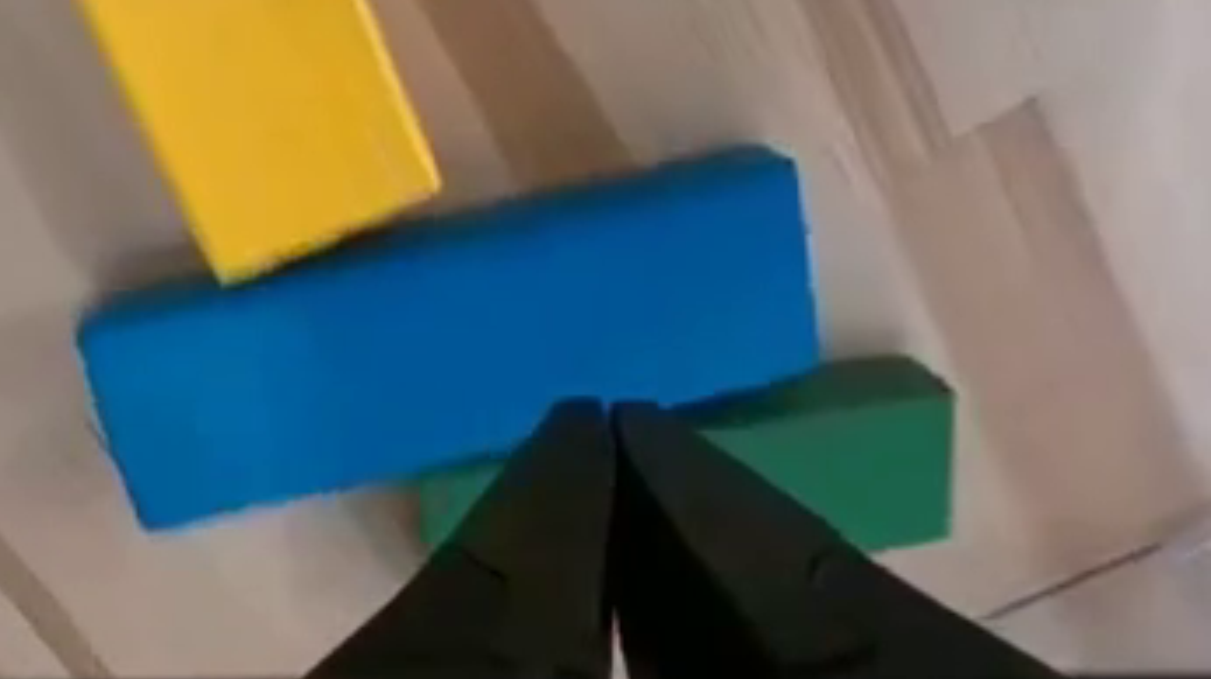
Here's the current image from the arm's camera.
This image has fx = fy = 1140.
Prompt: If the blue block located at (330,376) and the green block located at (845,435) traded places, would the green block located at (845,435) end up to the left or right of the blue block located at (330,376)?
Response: Left

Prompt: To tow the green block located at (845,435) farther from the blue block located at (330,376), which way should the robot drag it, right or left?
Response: Right

